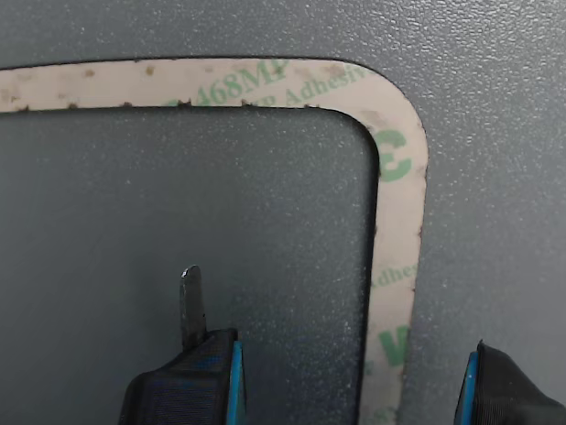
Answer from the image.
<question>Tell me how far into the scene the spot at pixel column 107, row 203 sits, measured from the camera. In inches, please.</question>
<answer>6.1 inches</answer>
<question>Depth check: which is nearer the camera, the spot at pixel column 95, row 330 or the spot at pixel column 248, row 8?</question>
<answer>the spot at pixel column 248, row 8</answer>
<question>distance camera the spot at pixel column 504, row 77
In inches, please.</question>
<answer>5.4 inches</answer>
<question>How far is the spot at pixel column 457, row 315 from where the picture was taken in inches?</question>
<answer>6.3 inches</answer>
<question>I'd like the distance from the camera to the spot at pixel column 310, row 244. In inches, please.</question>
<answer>6.1 inches</answer>
